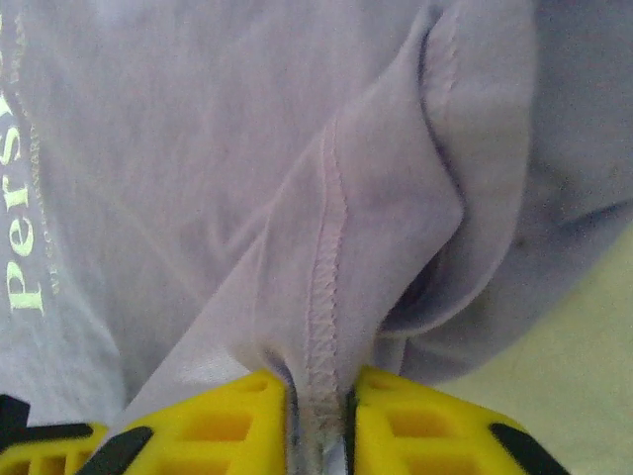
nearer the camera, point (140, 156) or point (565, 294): point (565, 294)
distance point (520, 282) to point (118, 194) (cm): 18.9
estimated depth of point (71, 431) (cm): 14.9
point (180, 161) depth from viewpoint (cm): 17.8
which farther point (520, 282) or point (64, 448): point (64, 448)
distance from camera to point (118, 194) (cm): 20.3
